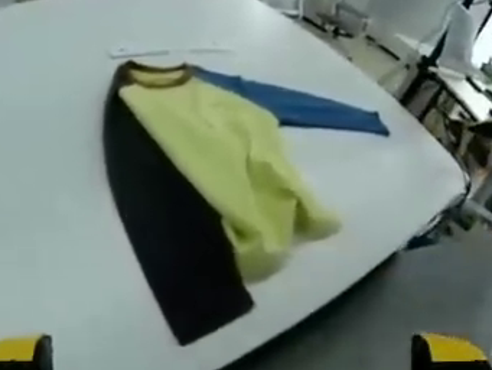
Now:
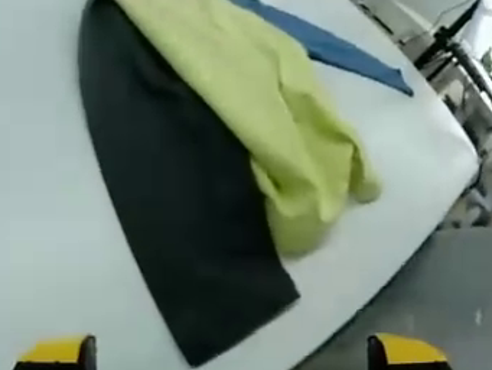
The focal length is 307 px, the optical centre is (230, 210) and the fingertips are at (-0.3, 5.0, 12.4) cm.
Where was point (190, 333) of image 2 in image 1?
[180, 326]
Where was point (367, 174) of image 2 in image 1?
[316, 217]
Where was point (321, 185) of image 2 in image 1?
[267, 232]
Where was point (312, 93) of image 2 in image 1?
[271, 161]
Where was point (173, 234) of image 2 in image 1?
[171, 267]
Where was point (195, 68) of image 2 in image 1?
[179, 154]
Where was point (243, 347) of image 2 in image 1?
[213, 337]
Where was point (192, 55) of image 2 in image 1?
[178, 143]
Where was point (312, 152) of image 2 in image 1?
[263, 209]
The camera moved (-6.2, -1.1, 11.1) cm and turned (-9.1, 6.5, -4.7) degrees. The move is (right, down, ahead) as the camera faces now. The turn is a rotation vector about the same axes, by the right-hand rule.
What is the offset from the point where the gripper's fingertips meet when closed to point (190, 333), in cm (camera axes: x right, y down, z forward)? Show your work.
Match in image 1: (180, 326)
Lens distortion: small
With the camera's turn undone = (180, 326) rotated by (9.1, -6.5, 4.7) degrees = (139, 270)
Shift in y = 270 - 333 = -63 px
Pixels from centre = 270 - 210 = 60 px
Depth = (focal length * move down - pixels from centre * move ahead) / shift = (307 * (-1.1) - 60 * 11.1) / (-63) = (-337.7 - 666) / (-63) = -1003.7 / (-63) = 15.9 cm
Right of the camera ~ -2.2 cm
Down from the camera ~ 6.8 cm
Offset = (right, down, depth) - fingertips = (-2.2, 6.8, 15.9) - (-0.3, 5.0, 12.4) = (-1.9, 1.8, 3.5) cm
Would closing now pinch that exact spot? no
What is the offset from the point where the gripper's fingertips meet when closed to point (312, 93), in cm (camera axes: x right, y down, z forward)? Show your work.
Match in image 1: (271, 161)
Lens distortion: too large to triangulate
Depth ~ 26.8 cm
Right of the camera ~ 7.8 cm
Down from the camera ~ -11.0 cm
Offset = (right, down, depth) - fingertips = (7.8, -11.0, 26.8) - (-0.3, 5.0, 12.4) = (8.1, -16.0, 14.4) cm
Would closing now pinch that exact spot? no
